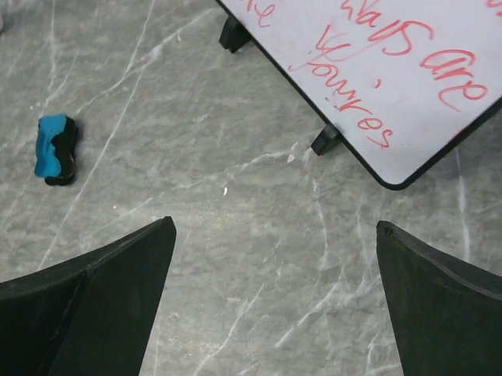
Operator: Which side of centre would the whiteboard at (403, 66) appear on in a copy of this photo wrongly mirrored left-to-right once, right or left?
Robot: Left
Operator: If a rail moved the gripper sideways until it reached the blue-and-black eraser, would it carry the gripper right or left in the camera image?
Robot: Left
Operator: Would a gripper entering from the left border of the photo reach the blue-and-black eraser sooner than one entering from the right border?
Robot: Yes
